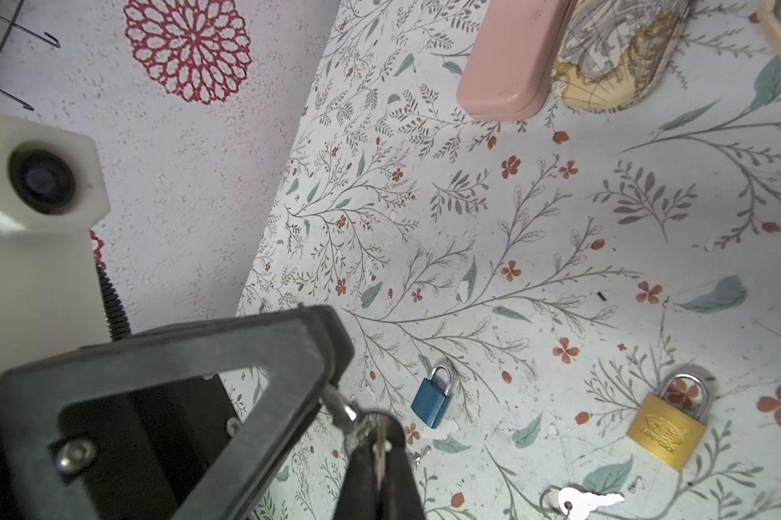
<question>Which half of the picture (right or left) would you mask so that the brass padlock located at (x=666, y=429) disappears?</question>
<answer>right</answer>
<question>To push the key located at (x=580, y=502) toward the blue padlock located at (x=434, y=395), should I put my hand on the right or left side of the key located at (x=580, y=502), as seen from the camera?</question>
<answer>right</answer>
<question>Sweeping a ruler's edge top-to-bottom across the picture, which object does it meet first, the blue padlock located at (x=434, y=395) or the key located at (x=580, y=502)?</question>
<answer>the blue padlock</answer>
<question>A robot ignoring depth compares the image sizes of the blue padlock located at (x=434, y=395) and the brass padlock located at (x=666, y=429). Would it overestimate or underestimate the true size of the brass padlock located at (x=666, y=429) relative to the blue padlock located at (x=434, y=395)?</question>
<answer>overestimate</answer>
<question>If a torch held at the camera lights two identical objects, which ends up lit more strongly, the blue padlock located at (x=434, y=395) or the brass padlock located at (x=666, y=429)?</question>
<answer>the brass padlock</answer>
<question>A lid slides in horizontally and hides the blue padlock located at (x=434, y=395) only after hiding the brass padlock located at (x=666, y=429). From which side of the image does it enter: right or left?</question>
<answer>right</answer>
